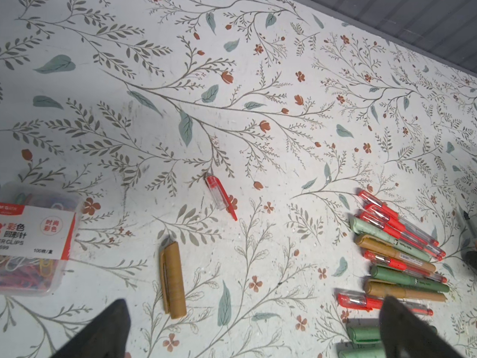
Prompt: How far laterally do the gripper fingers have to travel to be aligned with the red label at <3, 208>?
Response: I'd say 0.173 m left.

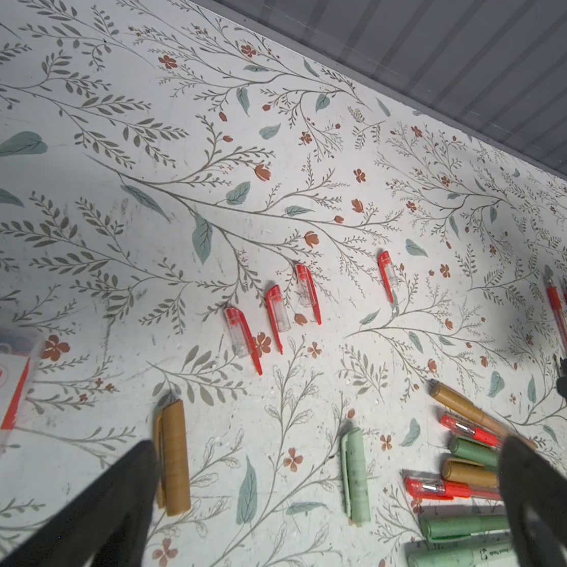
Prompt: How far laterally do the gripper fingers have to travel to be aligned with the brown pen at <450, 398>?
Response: I'd say 0.115 m right.

